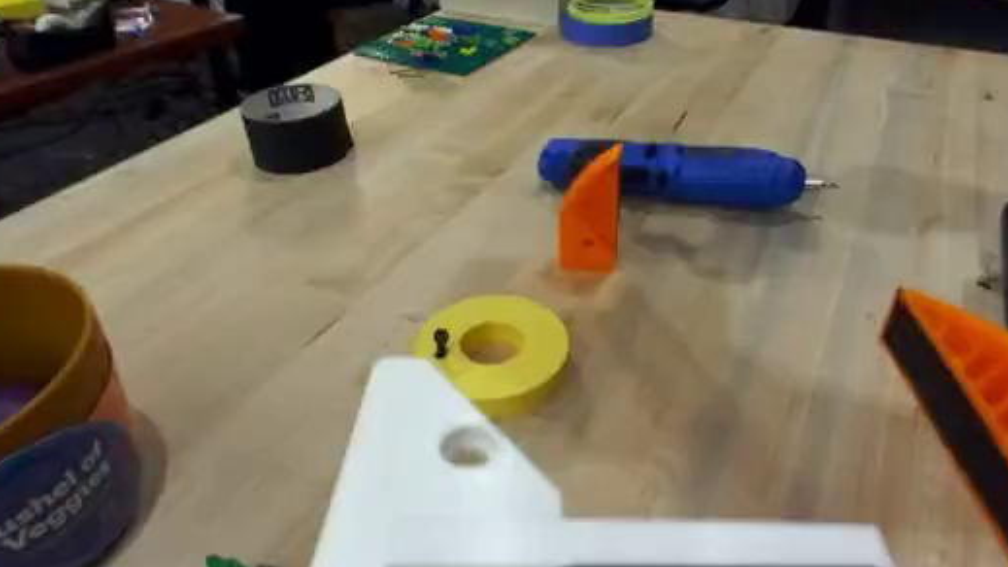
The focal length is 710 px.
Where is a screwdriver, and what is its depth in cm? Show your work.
Pixel: (729, 177)
Endpoints: (538, 166), (833, 183)
Apparent span = √((833 - 538)² + (183 - 166)²) = 295 px
Actual span ≈ 23.4 cm
Depth = focal length · actual span / apparent span = 710 · 23.4 / 295 = 56.3 cm
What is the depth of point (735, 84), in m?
0.77
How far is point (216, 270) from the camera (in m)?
0.50
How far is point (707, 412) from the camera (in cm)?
38.4
